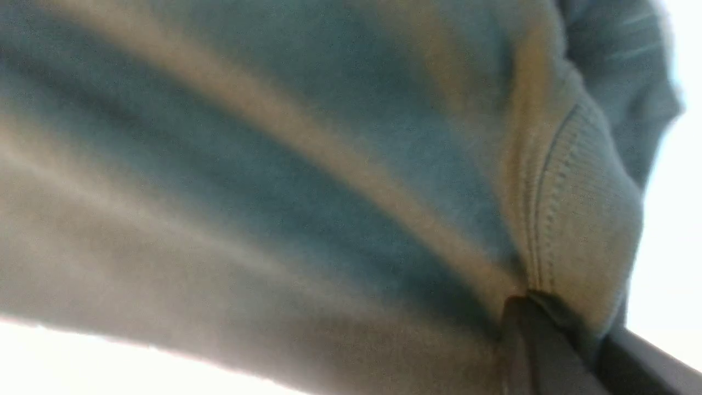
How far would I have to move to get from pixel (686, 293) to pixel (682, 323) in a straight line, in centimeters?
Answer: 1.2 cm
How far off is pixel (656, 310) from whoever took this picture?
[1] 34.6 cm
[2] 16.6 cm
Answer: [2] 16.6 cm
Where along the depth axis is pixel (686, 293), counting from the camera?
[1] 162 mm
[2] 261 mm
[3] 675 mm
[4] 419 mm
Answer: [1] 162 mm
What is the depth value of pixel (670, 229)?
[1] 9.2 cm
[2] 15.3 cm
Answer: [2] 15.3 cm
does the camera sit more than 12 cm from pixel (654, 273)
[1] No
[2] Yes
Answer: [2] Yes
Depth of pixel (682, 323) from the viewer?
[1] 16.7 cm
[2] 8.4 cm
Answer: [1] 16.7 cm
